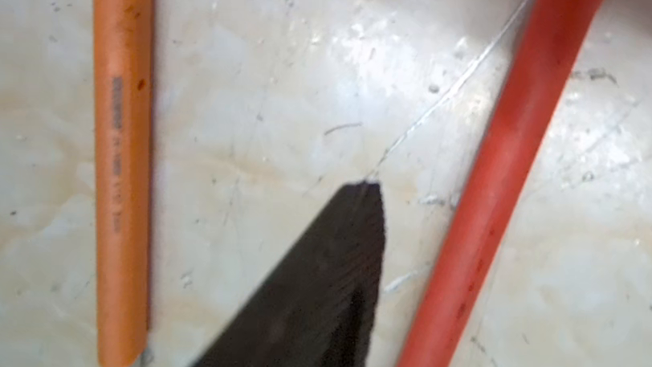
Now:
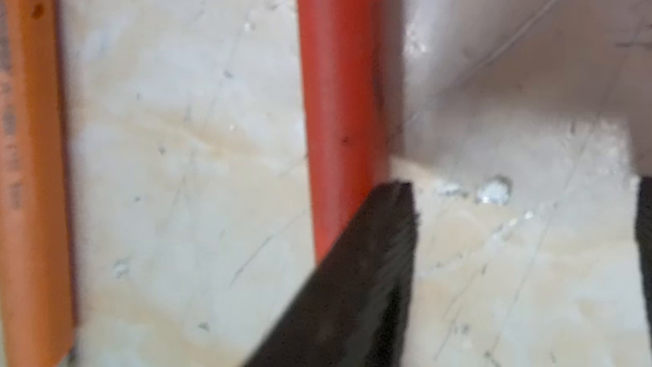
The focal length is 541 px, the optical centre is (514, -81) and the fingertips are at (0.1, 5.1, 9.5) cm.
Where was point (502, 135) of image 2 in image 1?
[465, 153]
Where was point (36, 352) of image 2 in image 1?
[123, 350]
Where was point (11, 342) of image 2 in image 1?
[105, 341]
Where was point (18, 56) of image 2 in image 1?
[126, 118]
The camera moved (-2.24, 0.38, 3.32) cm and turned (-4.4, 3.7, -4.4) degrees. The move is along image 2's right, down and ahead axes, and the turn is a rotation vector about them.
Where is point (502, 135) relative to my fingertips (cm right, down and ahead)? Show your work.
In image 1: (465, 153)
Lens distortion: small
Without the rotation = (465, 153) rotated by (4.4, -3.7, 4.4) degrees = (416, 101)
Parallax in x = 416 - 502 = -86 px
Pixels from centre = 416 - 514 = -98 px
Depth = (focal length * move right - pixels from centre * move ahead) / parallax = (541 * (-2.24) - (-98) * 3.32) / (-86) = (-1211.84 - (-325.36)) / (-86) = -886.48 / (-86) = 10.3 cm
Right of the camera ~ -0.2 cm
Down from the camera ~ 3.8 cm
Offset = (right, down, depth) - fingertips = (-0.2, 3.8, 10.3) - (0.1, 5.1, 9.5) = (-0.3, -1.3, 0.8) cm
Between the fingers? maybe
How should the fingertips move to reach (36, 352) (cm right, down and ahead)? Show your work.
In image 1: (123, 350)
Lens distortion: small, but non-square pixels can throw off triangulation
Depth by eye ~ 11.5 cm
Right of the camera ~ -10.2 cm
Down from the camera ~ 8.6 cm
Offset = (right, down, depth) - fingertips = (-10.2, 8.6, 11.5) - (0.1, 5.1, 9.5) = (-10.3, 3.5, 2.0) cm
Between the fingers? no
